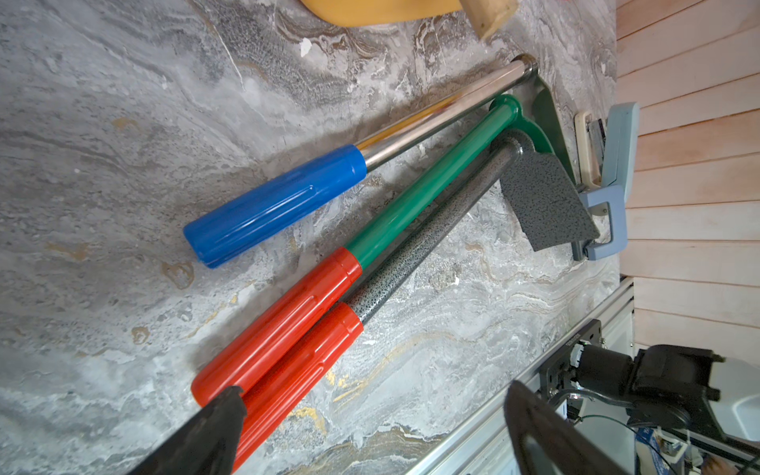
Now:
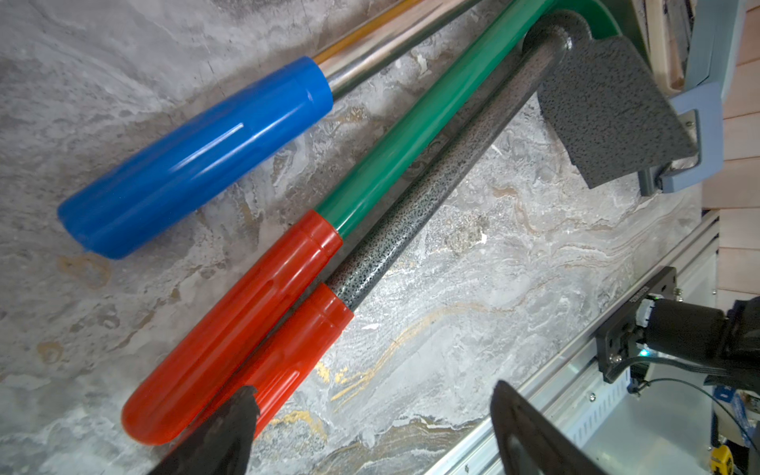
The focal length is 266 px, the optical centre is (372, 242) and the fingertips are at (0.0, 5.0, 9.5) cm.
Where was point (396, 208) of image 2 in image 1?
[399, 252]
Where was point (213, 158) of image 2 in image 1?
[291, 205]
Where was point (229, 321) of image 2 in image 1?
[280, 322]
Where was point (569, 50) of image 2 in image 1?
[521, 155]
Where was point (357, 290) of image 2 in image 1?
[368, 309]
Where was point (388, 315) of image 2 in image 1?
[383, 335]
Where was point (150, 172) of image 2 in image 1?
[250, 211]
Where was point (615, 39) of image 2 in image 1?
[549, 155]
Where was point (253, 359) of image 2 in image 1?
[290, 355]
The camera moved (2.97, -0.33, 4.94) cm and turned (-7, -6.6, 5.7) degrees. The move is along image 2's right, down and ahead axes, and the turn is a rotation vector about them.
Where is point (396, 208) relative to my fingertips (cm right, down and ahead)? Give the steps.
Same point in image 1: (399, 252)
Lens distortion: small
Corrected for the turn = (399, 252) rotated by (7, 6.6, -5.7) degrees = (430, 215)
Parallax in x = 430 − 396 = 34 px
Pixels from centre = 430 − 372 = 58 px
Depth = (focal length × move right − pixels from centre × move ahead) ÷ parallax = (266 × 2.97 − 58 × 4.94) ÷ 34 = (790.02 − 286.52) ÷ 34 = 503.5 ÷ 34 = 14.8 cm
Right of the camera = (x − centre x) × depth ÷ focal length = (396 − 372) × 14.8 ÷ 266 = 1.3 cm
Down from the camera = (y − centre y) × depth ÷ focal length = (208 − 242) × 14.8 ÷ 266 = -1.9 cm
From the fingertips = (right, down, depth) − fingertips = (1.3, -1.9, 14.8) − (0.0, 5.0, 9.5) = (1.3, -6.9, 5.3) cm
Is that point where the fingertips would close? no
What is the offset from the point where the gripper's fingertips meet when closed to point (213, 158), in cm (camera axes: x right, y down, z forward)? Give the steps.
Same point in image 1: (291, 205)
Lens distortion: small
Corrected for the turn = (291, 205) rotated by (7, 6.6, -5.7) degrees = (317, 179)
Parallax in x = 317 − 213 = 104 px
Pixels from centre = 317 − 372 = -55 px
Depth = (focal length × move right − pixels from centre × move ahead) ÷ parallax = (266 × 2.97 − (-55) × 4.94) ÷ 104 = (790.02 − (-271.7)) ÷ 104 = 1061.72 ÷ 104 = 10.2 cm
Right of the camera ≈ -6.1 cm
Down from the camera ≈ -3.0 cm
From the fingertips = (right, down, depth) − fingertips = (-6.1, -3.0, 10.2) − (0.0, 5.0, 9.5) = (-6.1, -8.0, 0.7) cm
Is that point where the fingertips would close? no
